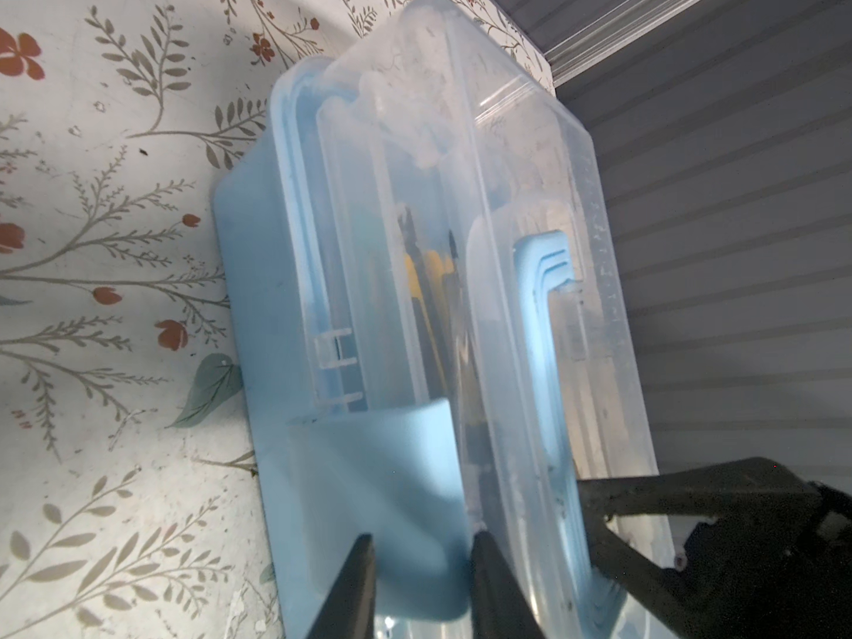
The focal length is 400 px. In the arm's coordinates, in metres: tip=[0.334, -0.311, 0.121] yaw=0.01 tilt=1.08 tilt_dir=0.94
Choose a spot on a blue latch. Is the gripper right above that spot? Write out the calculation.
Blue latch: pixel (394, 465)
Where the gripper would land: (419, 559)
Gap right in the picture ≈ -0.009 m
Gap up in the picture ≈ 0.020 m
Picture right, in the arm's axes = (cos(yaw), sin(yaw)) = (cos(0.01), sin(0.01)) = (1.000, 0.010)
Picture up, in the arm's axes = (-sin(yaw), cos(yaw)) = (-0.010, 1.000)
Move = gap right · picture right + gap up · picture up = -0.009 · (1.000, 0.010) + 0.020 · (-0.010, 1.000) = (-0.009, 0.020) m
Goal = tip + move = (0.334, -0.311) + (-0.009, 0.020) = (0.325, -0.291) m
Length of the move = √((-0.009)² + 0.020²) = 0.022 m
Lined up (within 0.02 m)? 0.022 ≥ 0.02, so no
